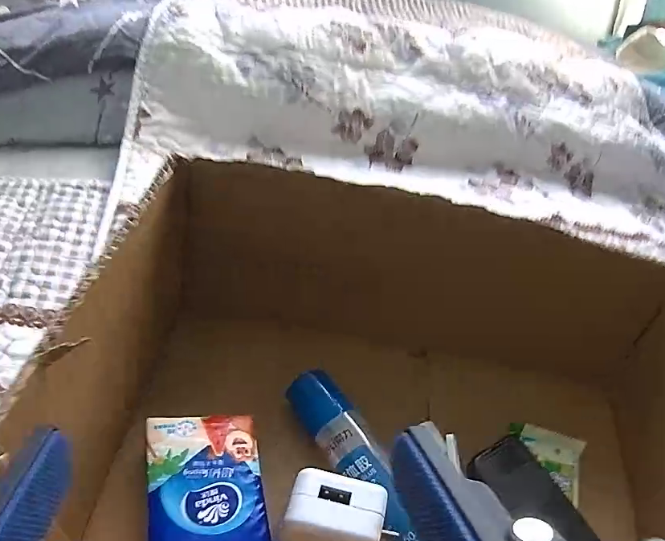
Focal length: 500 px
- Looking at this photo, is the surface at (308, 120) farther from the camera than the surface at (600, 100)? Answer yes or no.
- No
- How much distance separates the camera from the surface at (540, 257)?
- ~27.4 cm
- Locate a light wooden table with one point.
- Not in frame
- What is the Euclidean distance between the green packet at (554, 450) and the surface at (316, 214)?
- ~20.0 cm
